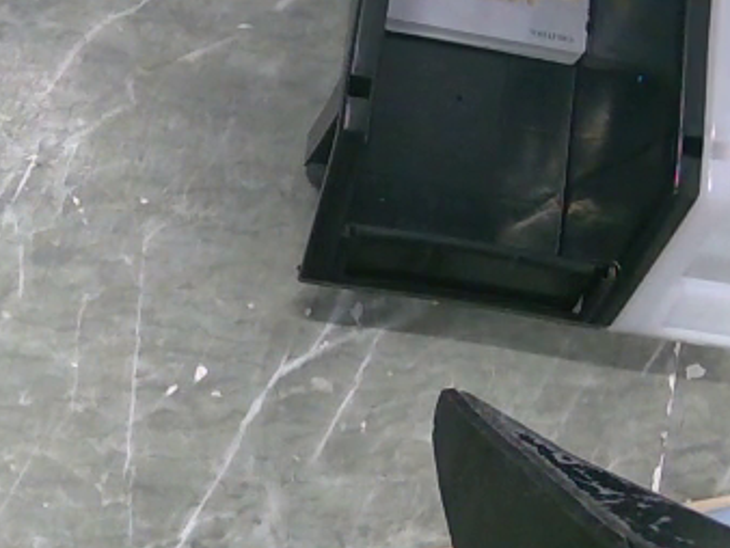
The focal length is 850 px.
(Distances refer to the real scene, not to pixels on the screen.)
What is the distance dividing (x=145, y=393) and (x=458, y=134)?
16.5 cm

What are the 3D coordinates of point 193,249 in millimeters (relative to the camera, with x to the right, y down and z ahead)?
(-68, -10, 332)

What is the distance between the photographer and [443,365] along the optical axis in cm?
34.9

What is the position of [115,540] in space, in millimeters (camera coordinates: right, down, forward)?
(-95, 102, 310)

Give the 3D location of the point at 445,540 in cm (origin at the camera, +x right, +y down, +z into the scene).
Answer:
(3.1, 10.6, 34.0)

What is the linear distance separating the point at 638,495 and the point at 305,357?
0.23 m

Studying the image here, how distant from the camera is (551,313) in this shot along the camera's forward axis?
1.083 ft

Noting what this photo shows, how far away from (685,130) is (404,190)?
0.10 meters

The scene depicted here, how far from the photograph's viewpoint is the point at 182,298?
328 mm

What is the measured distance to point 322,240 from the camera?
11.88 inches

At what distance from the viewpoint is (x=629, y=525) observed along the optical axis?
0.10m

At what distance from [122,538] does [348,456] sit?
9.4cm

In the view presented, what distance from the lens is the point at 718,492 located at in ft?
1.21

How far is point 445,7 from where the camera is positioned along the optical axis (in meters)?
0.36

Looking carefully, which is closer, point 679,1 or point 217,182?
point 679,1

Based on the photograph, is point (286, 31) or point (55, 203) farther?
point (286, 31)

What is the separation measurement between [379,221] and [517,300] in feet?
0.20

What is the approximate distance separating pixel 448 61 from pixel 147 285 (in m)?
0.15

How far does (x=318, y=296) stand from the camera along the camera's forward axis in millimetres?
341

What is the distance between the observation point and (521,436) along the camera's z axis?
5.27 inches
